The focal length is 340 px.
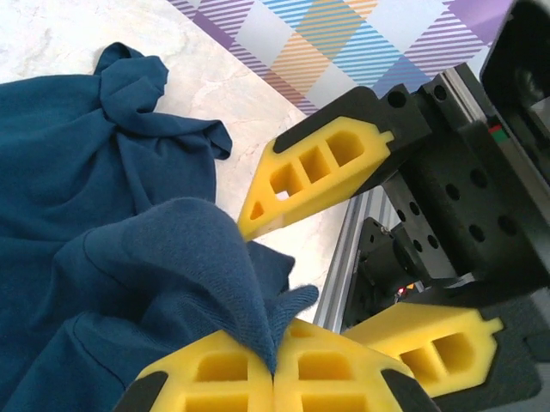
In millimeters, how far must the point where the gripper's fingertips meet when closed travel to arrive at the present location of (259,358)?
25

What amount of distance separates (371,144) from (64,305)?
0.23 meters

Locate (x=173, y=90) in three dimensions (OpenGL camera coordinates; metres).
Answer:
(-0.134, 0.161, -0.465)

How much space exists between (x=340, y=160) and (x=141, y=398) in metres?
0.09

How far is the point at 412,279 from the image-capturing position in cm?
41.8

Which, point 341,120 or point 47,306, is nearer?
point 341,120

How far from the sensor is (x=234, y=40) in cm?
65.5

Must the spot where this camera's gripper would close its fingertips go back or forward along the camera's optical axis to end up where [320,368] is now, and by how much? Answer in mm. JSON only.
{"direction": "back", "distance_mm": 21}

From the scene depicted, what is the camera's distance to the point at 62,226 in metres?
0.28

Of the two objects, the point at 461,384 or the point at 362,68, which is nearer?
the point at 461,384

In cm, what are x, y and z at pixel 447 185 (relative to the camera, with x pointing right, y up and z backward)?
(6.4, 0.8, -12.0)

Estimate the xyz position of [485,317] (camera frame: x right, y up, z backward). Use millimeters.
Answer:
(61, -31, -95)

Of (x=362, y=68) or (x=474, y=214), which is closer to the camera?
(x=474, y=214)

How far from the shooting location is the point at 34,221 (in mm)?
273

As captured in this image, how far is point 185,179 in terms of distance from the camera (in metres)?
0.37

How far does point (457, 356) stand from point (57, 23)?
1.731ft

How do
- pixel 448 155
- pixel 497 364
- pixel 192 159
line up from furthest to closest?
pixel 192 159 > pixel 448 155 > pixel 497 364

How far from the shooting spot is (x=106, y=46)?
439mm

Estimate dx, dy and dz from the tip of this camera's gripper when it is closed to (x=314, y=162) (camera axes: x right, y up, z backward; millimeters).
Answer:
(15, 51, -26)

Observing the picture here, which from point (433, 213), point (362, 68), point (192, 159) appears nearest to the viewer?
point (433, 213)

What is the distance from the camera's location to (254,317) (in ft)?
0.23

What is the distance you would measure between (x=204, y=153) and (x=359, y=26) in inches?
14.67

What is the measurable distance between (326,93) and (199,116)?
0.984 feet

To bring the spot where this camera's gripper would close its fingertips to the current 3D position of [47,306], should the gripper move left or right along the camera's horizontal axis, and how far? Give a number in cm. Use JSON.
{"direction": "left", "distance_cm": 15.6}

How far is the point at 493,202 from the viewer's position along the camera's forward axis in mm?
102

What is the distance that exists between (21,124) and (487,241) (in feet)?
1.22

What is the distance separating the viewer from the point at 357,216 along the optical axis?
53.6 cm
